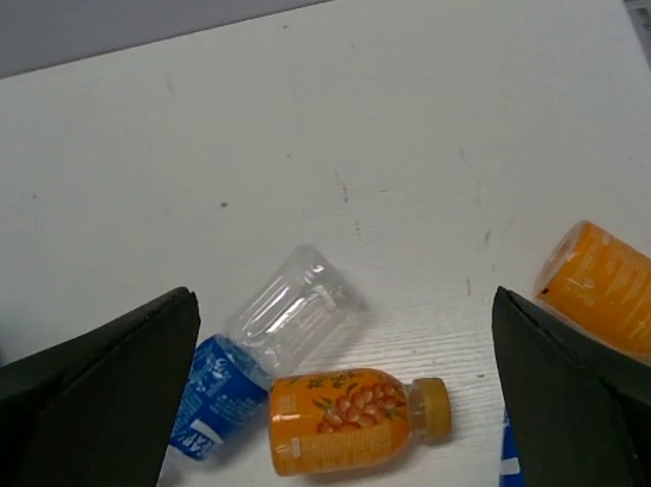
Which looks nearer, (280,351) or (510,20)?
(280,351)

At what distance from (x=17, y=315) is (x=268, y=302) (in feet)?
0.799

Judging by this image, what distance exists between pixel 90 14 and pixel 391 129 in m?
0.335

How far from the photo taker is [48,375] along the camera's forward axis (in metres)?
0.091

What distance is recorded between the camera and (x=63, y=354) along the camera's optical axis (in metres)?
0.101

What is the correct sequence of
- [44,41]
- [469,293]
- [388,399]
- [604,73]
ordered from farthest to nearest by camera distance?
[44,41], [604,73], [469,293], [388,399]

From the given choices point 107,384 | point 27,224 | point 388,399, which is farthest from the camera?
point 27,224

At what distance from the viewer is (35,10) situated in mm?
565

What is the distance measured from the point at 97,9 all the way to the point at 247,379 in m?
0.417

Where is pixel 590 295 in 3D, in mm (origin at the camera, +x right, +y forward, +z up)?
(165, 329, -33)

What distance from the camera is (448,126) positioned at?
1.560 ft

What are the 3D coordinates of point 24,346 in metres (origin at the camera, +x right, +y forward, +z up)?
(-0.265, 0.502, -0.091)

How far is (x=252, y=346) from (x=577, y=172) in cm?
29.5

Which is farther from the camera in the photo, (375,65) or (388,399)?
(375,65)

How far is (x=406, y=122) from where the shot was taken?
1.603 ft

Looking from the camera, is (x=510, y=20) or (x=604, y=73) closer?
(x=604, y=73)

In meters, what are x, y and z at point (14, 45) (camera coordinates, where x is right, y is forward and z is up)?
(-0.329, 0.603, 0.211)

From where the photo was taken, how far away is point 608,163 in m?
0.425

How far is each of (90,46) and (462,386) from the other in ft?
1.717

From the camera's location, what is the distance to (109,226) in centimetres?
52.9

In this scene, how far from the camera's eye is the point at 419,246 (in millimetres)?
440

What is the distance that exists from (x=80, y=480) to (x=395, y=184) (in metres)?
0.397

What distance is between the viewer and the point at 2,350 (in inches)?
19.91
